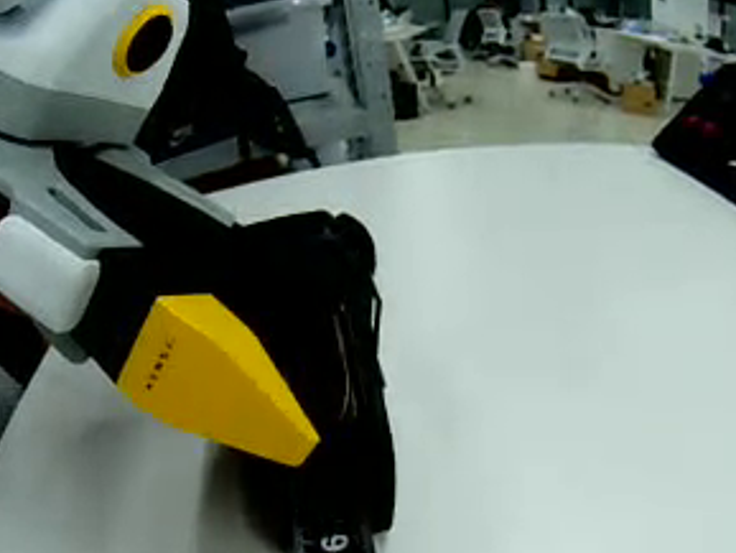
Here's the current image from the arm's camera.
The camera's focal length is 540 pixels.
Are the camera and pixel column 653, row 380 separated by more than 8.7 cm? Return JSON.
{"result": true}

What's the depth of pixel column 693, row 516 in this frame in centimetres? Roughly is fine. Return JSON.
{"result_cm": 15}

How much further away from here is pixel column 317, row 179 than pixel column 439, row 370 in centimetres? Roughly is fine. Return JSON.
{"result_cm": 26}

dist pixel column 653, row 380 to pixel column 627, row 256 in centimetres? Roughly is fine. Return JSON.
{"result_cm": 11}

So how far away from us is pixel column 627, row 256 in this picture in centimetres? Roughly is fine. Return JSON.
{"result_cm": 30}

